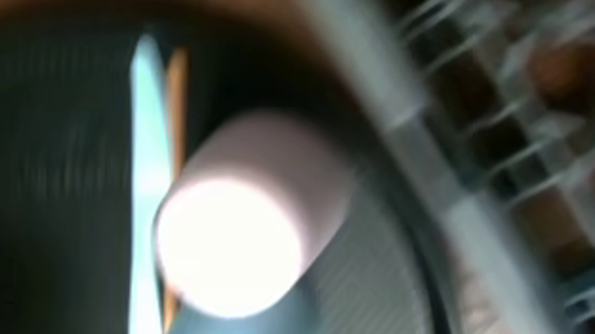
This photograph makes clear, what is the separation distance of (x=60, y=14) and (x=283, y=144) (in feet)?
0.46

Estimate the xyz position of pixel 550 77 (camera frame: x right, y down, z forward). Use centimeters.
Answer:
(10.5, -3.7, 27.6)

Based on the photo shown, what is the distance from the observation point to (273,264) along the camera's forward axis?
0.22 metres

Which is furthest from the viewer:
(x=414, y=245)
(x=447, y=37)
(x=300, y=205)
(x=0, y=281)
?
(x=0, y=281)

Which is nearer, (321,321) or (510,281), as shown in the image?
(510,281)

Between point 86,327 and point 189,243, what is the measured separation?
14.9cm

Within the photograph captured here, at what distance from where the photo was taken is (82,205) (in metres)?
0.32

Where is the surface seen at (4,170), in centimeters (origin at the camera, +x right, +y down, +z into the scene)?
(-16.1, 0.2, 32.4)

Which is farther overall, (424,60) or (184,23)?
(184,23)

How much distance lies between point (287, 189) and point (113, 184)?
130 mm

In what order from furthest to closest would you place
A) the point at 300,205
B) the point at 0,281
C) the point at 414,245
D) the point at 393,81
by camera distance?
the point at 0,281, the point at 414,245, the point at 300,205, the point at 393,81

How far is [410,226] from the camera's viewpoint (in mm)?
292

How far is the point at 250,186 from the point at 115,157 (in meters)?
0.12

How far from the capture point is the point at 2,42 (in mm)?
309

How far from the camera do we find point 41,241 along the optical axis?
330mm

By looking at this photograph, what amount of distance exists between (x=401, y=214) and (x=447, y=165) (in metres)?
0.10

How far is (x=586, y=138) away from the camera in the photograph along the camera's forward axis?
0.28 metres

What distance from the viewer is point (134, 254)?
31.8 centimetres

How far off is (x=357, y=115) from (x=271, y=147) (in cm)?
5.3

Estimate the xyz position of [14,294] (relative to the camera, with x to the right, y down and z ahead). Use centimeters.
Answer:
(-16.4, 7.4, 33.9)

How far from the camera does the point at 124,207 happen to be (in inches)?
12.49

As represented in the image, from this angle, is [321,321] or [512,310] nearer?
[512,310]

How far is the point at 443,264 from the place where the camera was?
286 mm
